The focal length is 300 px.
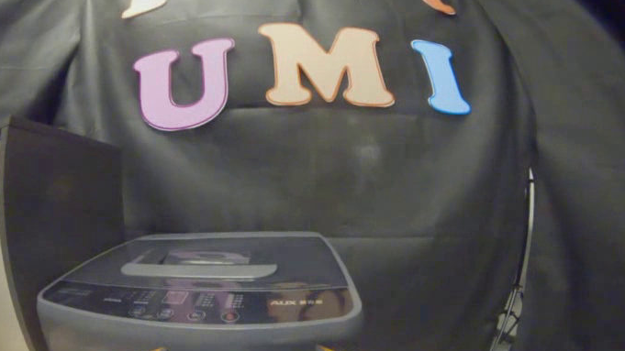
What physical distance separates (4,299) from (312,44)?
0.853 metres

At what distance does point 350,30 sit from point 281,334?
2.741ft

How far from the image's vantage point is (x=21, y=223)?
21.8cm

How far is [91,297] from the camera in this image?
0.760 feet

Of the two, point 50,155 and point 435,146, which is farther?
point 435,146

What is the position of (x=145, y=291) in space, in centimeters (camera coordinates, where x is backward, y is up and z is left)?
(-26.3, -13.9, 17.8)

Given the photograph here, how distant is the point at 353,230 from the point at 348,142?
0.798ft

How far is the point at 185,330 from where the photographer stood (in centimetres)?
20.1

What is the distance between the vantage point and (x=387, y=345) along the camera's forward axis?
2.319 ft

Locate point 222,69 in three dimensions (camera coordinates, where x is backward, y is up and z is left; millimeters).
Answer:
(-711, 325, 211)

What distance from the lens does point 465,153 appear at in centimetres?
76.8

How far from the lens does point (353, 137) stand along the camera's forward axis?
28.98 inches

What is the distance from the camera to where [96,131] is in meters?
0.696

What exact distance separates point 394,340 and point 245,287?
2.142 ft

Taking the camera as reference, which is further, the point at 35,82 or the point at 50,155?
the point at 35,82

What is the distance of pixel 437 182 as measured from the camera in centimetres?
75.0

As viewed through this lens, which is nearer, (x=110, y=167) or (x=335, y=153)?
(x=110, y=167)
